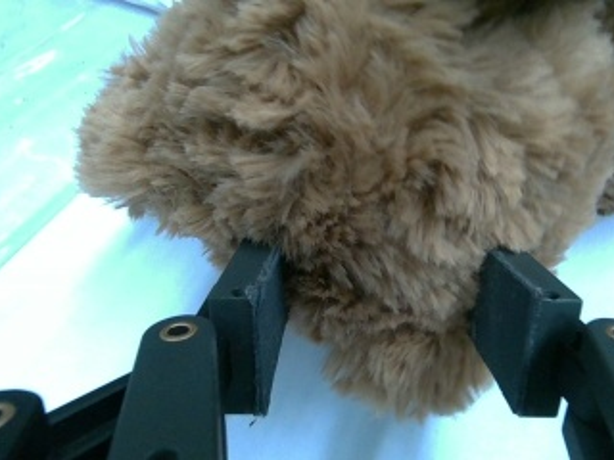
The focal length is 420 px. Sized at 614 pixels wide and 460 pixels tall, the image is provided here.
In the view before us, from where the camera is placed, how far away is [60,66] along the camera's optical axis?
0.262m

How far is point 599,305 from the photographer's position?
0.169 m

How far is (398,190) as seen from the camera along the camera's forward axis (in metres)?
0.081

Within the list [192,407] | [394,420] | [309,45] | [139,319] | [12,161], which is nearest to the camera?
[192,407]

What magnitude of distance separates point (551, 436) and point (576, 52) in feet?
0.426

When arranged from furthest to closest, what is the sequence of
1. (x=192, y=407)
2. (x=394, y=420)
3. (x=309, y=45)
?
(x=394, y=420) → (x=309, y=45) → (x=192, y=407)

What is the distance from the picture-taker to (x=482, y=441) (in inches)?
5.61

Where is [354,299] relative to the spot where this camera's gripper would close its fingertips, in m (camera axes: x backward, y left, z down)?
(0.020, 0.008, 0.008)

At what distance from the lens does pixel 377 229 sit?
3.32 inches

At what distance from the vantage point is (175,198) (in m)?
0.102

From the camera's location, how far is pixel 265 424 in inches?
5.88

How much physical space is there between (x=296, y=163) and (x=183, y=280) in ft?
0.379

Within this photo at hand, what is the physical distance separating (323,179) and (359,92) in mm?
18

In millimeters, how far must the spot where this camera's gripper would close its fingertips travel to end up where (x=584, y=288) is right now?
122

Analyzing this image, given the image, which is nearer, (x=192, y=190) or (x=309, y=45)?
(x=309, y=45)

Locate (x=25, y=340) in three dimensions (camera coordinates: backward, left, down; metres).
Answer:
(-0.170, 0.109, 0.043)

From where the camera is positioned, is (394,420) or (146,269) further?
(146,269)

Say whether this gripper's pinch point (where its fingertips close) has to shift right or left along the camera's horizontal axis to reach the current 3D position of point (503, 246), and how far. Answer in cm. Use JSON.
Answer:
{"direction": "right", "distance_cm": 2.3}

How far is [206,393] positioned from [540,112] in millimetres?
79

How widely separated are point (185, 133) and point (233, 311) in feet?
0.145

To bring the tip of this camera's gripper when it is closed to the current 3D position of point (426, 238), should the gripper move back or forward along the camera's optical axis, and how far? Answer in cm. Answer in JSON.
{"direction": "back", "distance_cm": 3.0}

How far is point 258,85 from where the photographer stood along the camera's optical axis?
0.084 m

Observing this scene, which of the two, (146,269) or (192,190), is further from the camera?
(146,269)

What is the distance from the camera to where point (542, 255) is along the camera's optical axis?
0.295 feet

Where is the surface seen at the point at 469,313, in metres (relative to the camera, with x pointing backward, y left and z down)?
(-0.092, -0.037, 0.019)

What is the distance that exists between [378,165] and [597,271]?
155mm

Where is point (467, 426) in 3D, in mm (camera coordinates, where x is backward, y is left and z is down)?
(-145, -58, 71)
